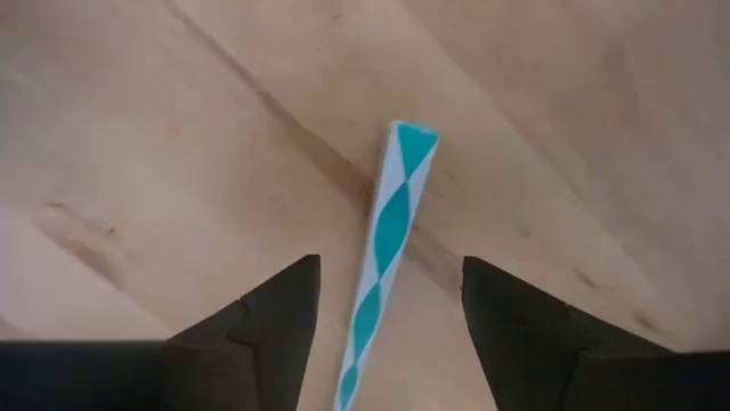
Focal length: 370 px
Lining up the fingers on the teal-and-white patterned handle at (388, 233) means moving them 0.1 inches to the left and 0.3 inches up.
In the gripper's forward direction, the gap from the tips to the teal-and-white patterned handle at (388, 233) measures 0.5 inches.
